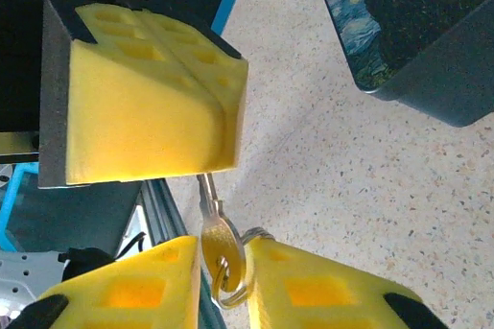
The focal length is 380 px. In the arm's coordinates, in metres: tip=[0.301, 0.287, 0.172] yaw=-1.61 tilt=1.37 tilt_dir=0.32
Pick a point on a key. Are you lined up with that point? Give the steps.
Key: pixel (217, 238)
Where the gripper would land if lowered straight down: (222, 254)
Gap right in the image ≈ 0.006 m
Gap up in the image ≈ 0.000 m
Image right, in the arm's axes = (cos(yaw), sin(yaw)) = (cos(-1.61), sin(-1.61)) = (-0.039, -0.999)
Image up, in the arm's axes = (-sin(yaw), cos(yaw)) = (0.999, -0.039)
Move = gap right × image right + gap up × image up = 0.006 × (-0.039, -0.999) + 0.000 × (0.999, -0.039) = (0.000, -0.006) m
Target = tip + move = (0.301, 0.287) + (0.000, -0.006) = (0.301, 0.281) m
Distance to move = √(0.000² + (-0.006)²) = 0.006 m
Lined up (within 0.02 m)? 0.006 < 0.02, so yes
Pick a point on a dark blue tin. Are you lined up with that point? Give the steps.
Dark blue tin: pixel (417, 6)
Where the gripper would land if lowered straight down: (222, 254)
Gap right in the image ≈ 0.040 m
Gap up in the image ≈ 0.119 m
Image right, in the arm's axes = (cos(yaw), sin(yaw)) = (cos(-1.61), sin(-1.61)) = (-0.039, -0.999)
Image up, in the arm's axes = (-sin(yaw), cos(yaw)) = (0.999, -0.039)
Move = gap right × image right + gap up × image up = 0.040 × (-0.039, -0.999) + 0.119 × (0.999, -0.039) = (0.117, -0.045) m
Target = tip + move = (0.301, 0.287) + (0.117, -0.045) = (0.418, 0.242) m
Distance to move = √(0.117² + (-0.045)²) = 0.125 m
Lined up (within 0.02 m)? 0.125 ≥ 0.02, so no
